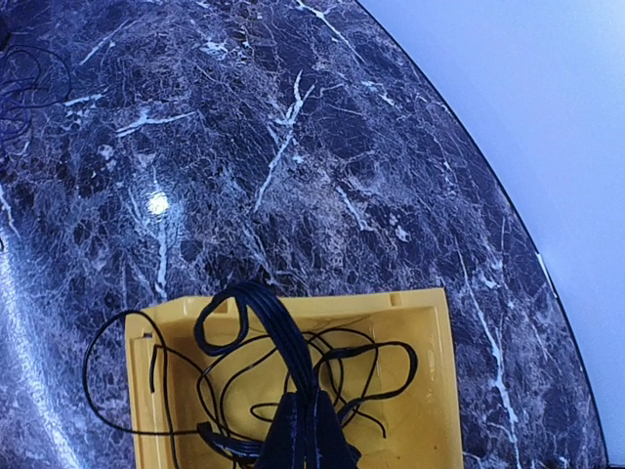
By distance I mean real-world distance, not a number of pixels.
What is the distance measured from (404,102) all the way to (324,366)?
29.0 centimetres

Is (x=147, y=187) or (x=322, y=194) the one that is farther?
(x=322, y=194)

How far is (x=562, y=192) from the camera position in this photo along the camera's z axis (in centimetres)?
30.2

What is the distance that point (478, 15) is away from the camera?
0.993ft

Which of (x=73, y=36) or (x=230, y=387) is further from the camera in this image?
(x=73, y=36)

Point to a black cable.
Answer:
[276, 319]

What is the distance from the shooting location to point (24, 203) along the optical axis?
0.198m

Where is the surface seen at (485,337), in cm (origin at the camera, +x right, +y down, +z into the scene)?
(16.8, 9.4, 26.7)

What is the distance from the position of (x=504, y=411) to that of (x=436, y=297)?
7.44 inches

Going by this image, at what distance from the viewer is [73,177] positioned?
0.218 m

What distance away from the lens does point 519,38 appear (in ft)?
0.904

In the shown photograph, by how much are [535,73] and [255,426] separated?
1.401 feet

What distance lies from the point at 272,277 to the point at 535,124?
0.333m

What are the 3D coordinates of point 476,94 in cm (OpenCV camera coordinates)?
(21.7, -17.7, 35.8)

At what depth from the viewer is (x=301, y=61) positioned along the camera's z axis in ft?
1.069

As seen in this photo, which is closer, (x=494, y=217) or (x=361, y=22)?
(x=494, y=217)

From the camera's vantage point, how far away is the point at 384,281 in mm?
258

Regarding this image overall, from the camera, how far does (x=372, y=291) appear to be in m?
0.252
